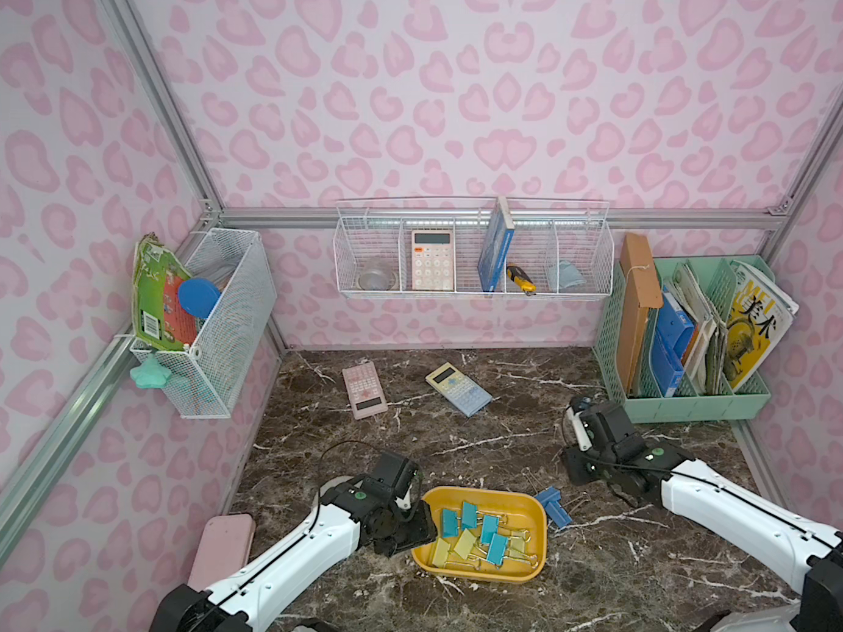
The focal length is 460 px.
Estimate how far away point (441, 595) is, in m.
0.834
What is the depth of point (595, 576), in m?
0.850
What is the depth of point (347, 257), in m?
1.027
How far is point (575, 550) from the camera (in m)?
0.883
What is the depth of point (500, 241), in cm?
87.1
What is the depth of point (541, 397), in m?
1.125
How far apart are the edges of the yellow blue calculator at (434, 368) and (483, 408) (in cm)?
17.2
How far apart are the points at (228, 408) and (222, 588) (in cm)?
45.2
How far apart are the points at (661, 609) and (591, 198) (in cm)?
81.4
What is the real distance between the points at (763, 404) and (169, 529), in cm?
125.5
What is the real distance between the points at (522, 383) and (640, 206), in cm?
48.1
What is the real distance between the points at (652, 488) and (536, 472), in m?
0.411
